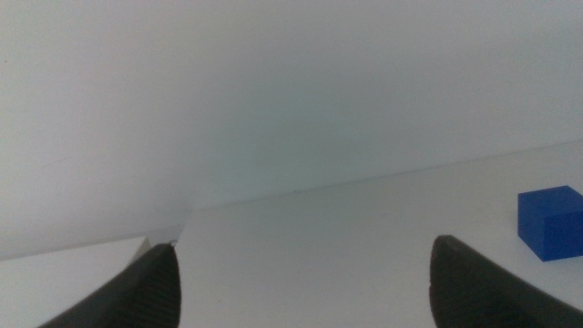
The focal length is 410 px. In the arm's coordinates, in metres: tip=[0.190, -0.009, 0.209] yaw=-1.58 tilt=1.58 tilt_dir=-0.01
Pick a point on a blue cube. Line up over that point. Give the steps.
Blue cube: at (549, 206)
Going straight down, the gripper lands: below the picture
Error right in the picture ≈ 0.219 m
Error up in the picture ≈ 0.248 m
Picture right, in the arm's axes = (cos(yaw), sin(yaw)) = (cos(-1.58), sin(-1.58)) = (-0.009, -1.000)
Picture up, in the arm's axes = (-sin(yaw), cos(yaw)) = (1.000, -0.009)
Move = error right × picture right + error up × picture up = 0.219 × (-0.009, -1.000) + 0.248 × (1.000, -0.009) = (0.246, -0.221) m
Target = tip + move = (0.190, -0.009) + (0.246, -0.221) = (0.436, -0.230) m
Length of the move = √(0.246² + (-0.221)²) = 0.331 m
Lined up to begin with (within 0.02 m)? 0.331 ≥ 0.02, so no
